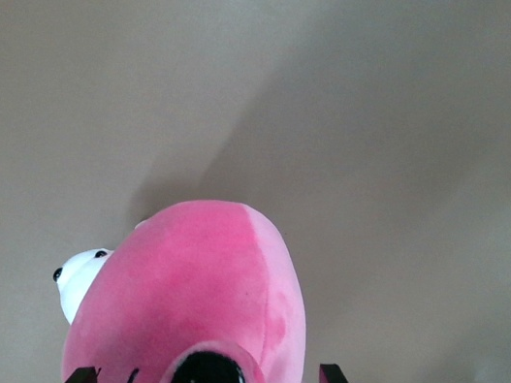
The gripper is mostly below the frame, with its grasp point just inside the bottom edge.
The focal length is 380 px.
Query: right shift needed to reach the pink toy? (yes/no)
Result: no
Query: How far forward must the end effector still travel before its fingertips come level with the pink toy in inches?
Result: ~0.6 inches
Query: Hand frame: the pink toy's up/down offset from the tool axis in inches?
Result: 0.6 inches up
